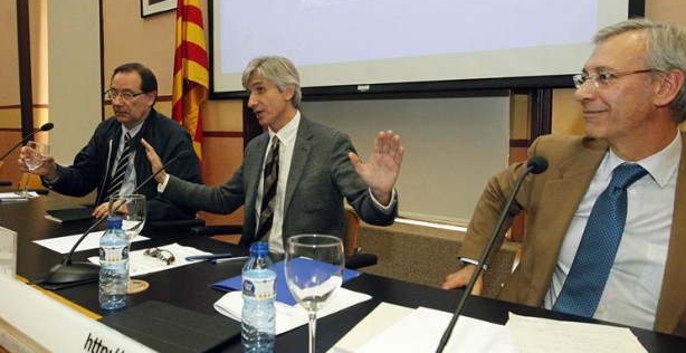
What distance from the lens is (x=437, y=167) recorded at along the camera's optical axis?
114 inches

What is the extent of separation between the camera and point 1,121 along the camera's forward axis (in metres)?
6.48

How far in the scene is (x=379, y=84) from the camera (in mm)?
2801

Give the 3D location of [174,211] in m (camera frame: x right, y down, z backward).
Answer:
(-0.76, 0.16, -2.37)

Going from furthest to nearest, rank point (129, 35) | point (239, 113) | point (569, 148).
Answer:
point (129, 35)
point (239, 113)
point (569, 148)

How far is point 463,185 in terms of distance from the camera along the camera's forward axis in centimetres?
282

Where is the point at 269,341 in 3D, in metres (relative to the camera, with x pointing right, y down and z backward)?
(-0.13, 0.28, -0.91)

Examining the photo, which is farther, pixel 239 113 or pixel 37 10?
pixel 37 10

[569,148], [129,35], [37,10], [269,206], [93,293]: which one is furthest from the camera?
[37,10]

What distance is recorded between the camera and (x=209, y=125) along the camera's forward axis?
3.90 meters

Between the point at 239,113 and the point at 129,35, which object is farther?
the point at 129,35

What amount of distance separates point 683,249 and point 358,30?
201 cm

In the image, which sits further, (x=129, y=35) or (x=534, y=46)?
(x=129, y=35)

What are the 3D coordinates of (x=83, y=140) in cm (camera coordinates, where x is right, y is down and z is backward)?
(-254, -35, -515)

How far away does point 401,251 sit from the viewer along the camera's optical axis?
284cm

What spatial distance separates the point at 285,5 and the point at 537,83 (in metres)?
1.66

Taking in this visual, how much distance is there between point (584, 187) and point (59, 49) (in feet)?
17.1

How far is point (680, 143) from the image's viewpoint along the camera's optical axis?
1435 mm

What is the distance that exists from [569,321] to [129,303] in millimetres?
923

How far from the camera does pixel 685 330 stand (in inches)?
49.6

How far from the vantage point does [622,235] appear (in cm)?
140

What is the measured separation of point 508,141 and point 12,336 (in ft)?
7.21

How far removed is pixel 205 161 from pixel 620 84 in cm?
314
